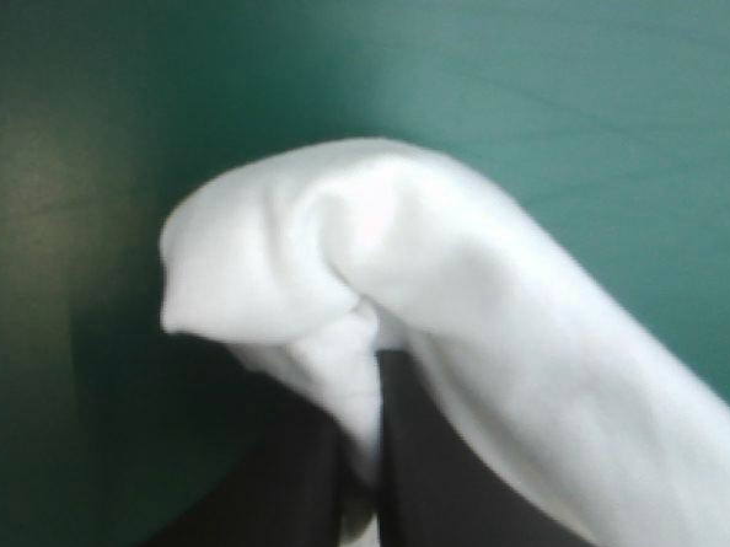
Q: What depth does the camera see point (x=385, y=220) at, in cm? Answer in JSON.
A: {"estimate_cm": 9.9}
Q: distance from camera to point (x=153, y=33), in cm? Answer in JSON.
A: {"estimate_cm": 10.0}
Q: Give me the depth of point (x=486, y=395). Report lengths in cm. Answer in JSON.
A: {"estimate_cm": 11.1}
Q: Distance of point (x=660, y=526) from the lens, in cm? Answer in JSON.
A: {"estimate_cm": 12.0}
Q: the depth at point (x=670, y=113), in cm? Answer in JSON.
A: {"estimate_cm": 11.1}
